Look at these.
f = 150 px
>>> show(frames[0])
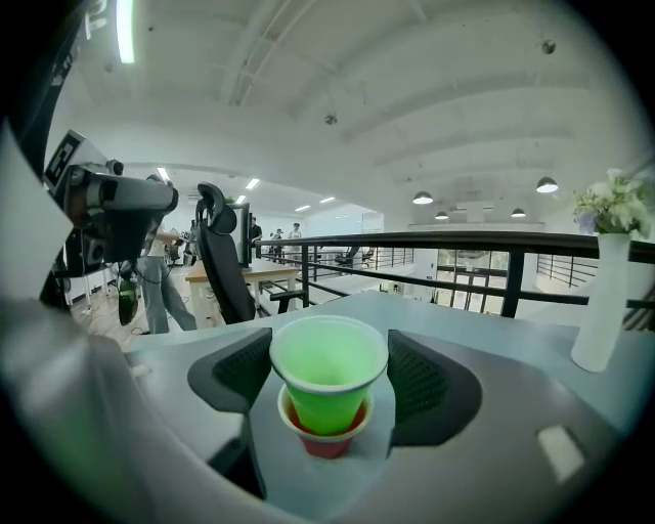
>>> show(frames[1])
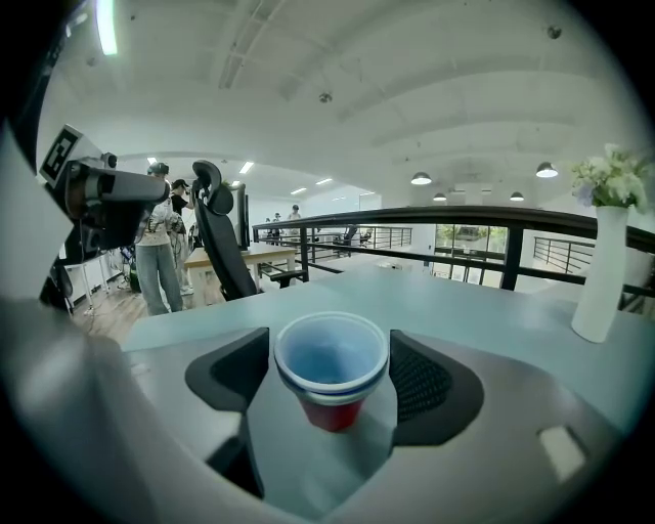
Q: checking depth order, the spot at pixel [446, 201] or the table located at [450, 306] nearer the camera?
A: the table located at [450, 306]
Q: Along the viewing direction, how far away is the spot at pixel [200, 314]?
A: 0.27 m
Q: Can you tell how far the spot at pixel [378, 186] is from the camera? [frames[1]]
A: 4.90 m
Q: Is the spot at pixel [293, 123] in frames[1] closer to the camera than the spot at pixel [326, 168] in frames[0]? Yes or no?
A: yes
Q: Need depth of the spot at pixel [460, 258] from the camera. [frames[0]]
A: 5.69 m
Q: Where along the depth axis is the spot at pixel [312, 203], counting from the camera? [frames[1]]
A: 6.63 m
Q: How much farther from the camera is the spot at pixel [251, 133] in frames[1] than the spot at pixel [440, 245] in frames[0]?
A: 1.61 m
